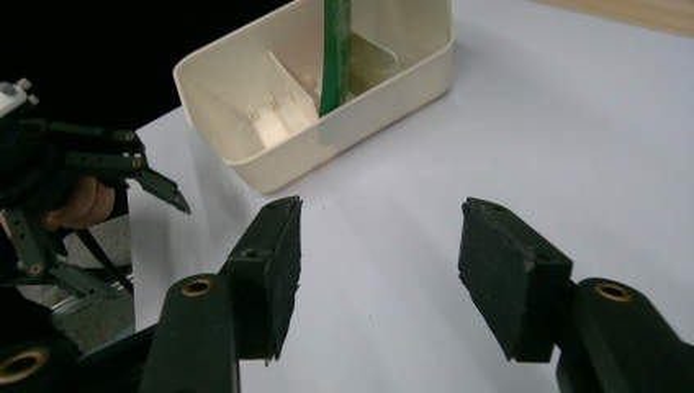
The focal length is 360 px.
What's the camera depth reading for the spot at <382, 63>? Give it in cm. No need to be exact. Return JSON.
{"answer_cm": 33}
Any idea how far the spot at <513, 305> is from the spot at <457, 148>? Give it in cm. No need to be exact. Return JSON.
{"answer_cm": 23}
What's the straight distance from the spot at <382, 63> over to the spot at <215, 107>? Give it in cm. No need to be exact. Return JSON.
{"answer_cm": 18}
